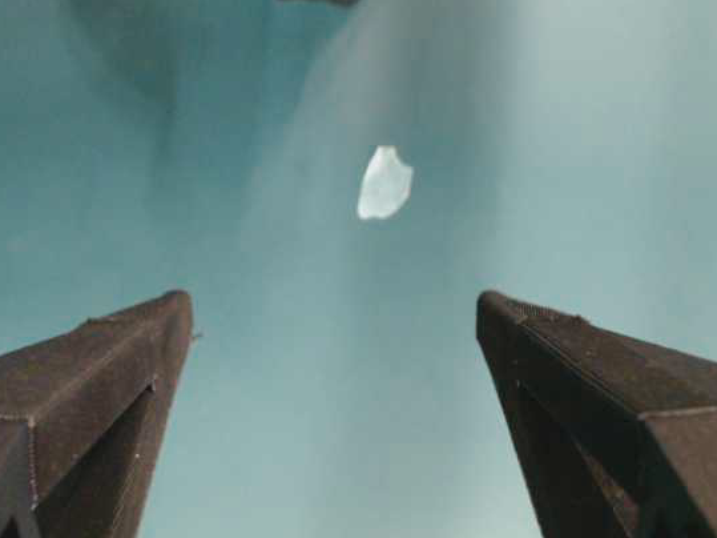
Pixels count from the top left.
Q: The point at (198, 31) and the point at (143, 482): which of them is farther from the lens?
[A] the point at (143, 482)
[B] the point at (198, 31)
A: [B] the point at (198, 31)
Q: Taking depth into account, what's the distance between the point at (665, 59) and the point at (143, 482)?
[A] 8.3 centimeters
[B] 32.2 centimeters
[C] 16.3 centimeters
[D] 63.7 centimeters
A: [C] 16.3 centimeters
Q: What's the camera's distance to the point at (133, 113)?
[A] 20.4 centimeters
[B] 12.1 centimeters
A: [A] 20.4 centimeters
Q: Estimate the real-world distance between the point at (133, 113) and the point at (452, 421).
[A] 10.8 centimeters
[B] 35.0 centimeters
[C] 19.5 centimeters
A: [A] 10.8 centimeters
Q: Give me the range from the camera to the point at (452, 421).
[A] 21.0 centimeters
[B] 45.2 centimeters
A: [A] 21.0 centimeters
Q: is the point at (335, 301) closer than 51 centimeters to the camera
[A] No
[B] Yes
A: [B] Yes
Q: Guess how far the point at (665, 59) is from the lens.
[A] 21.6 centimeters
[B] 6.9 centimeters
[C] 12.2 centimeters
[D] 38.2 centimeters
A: [A] 21.6 centimeters
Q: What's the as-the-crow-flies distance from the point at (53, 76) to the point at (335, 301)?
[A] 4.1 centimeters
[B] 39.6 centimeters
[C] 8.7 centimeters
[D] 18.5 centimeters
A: [C] 8.7 centimeters
